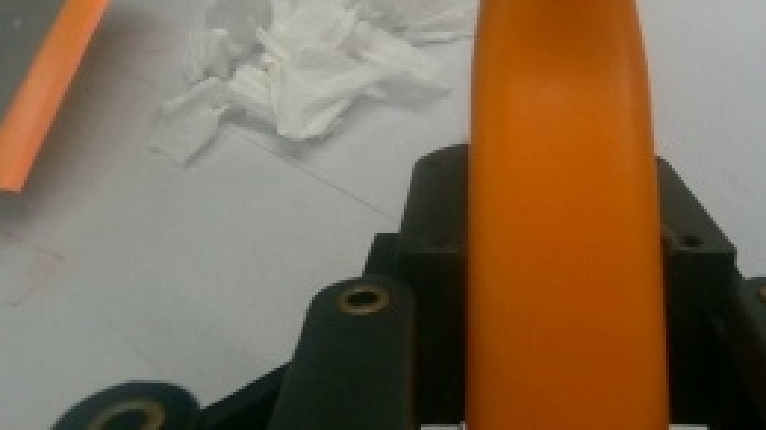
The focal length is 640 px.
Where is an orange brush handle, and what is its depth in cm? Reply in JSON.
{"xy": [564, 272], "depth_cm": 7.3}
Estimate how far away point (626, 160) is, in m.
0.078
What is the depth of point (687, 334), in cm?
7.8
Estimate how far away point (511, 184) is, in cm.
7.7
